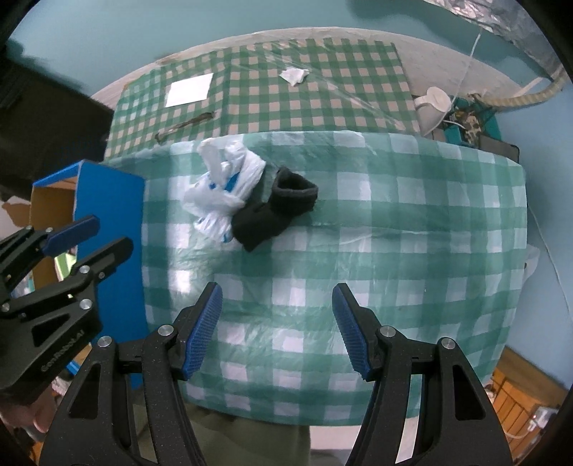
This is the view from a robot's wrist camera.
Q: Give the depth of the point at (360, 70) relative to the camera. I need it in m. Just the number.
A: 0.521
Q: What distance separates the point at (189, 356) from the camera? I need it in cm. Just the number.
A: 6.7
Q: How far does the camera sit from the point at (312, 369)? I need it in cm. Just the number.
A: 22.6
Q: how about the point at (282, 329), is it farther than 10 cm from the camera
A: Yes.
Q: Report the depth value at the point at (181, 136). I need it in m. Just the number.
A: 0.618
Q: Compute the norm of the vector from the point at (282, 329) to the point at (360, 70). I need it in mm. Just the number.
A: 727
